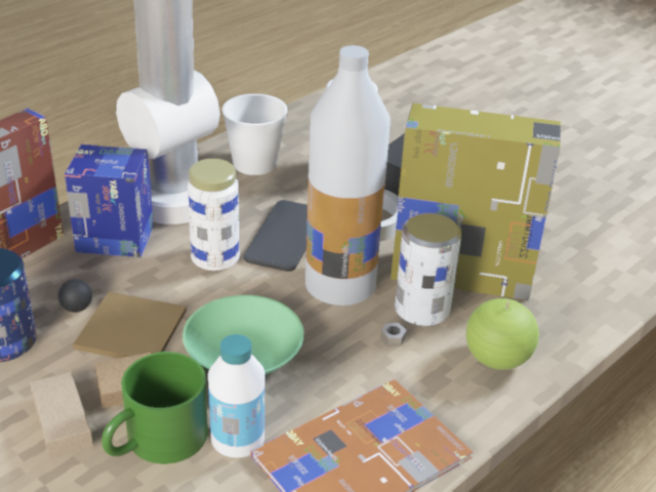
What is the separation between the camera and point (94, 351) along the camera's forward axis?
43.59 inches

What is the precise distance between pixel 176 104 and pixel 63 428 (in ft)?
1.463

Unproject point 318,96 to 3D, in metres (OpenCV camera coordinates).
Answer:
(-0.016, -0.244, 1.624)

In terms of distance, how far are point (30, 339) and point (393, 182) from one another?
0.531m

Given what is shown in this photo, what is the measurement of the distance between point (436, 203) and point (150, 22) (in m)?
0.399

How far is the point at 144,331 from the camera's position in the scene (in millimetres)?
1131

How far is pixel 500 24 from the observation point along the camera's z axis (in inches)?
74.31

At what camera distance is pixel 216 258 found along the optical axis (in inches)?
48.11

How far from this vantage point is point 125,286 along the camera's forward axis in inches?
47.56

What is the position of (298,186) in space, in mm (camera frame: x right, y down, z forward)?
(-41, -85, 1405)

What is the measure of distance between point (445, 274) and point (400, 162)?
0.273m

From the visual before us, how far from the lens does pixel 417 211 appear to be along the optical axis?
1.173 metres

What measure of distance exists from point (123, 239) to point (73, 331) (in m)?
0.152

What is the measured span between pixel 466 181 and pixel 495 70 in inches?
25.54

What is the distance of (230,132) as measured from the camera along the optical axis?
139.1cm

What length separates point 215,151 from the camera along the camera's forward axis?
4.833ft

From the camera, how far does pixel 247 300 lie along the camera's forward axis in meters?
1.155

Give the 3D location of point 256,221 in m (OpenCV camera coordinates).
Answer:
(-0.096, -0.032, 1.330)
